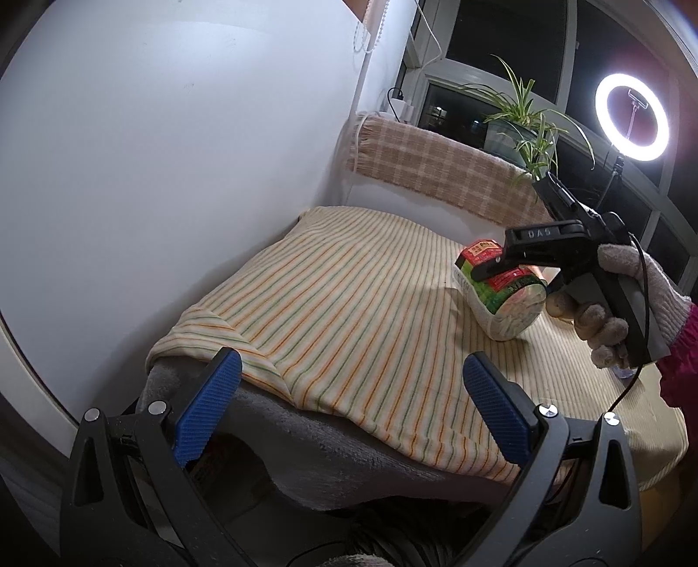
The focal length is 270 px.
how far is it the plant near [524, 127] to the plaid cloth near [436, 165]

27.4 centimeters.

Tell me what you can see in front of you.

A gloved hand is using a black gripper on a red, green and white package on a striped cloth, with a leafy plant and a lit lamp near a dark window.

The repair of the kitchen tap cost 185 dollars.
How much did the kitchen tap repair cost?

185 dollars

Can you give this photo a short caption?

Gripping a package on striped fabric

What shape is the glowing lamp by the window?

The lamp is shaped like a ring.

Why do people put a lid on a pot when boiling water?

A lid keeps the heat in, so the water boils faster.

